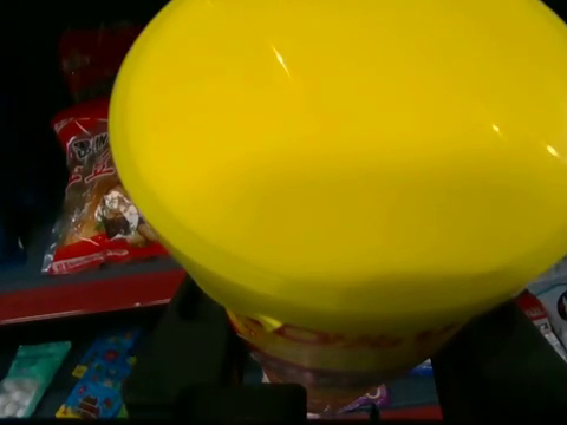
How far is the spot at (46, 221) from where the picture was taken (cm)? It's about 64.0 cm away.
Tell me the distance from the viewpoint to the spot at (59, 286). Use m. I'd say 0.504 m.
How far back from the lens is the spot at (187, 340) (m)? Close to 0.075 m.
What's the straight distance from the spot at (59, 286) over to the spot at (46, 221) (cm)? Roughly 18.5 cm.
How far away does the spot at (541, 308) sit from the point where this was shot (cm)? 70.2 cm.
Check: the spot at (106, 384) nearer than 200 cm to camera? Yes.
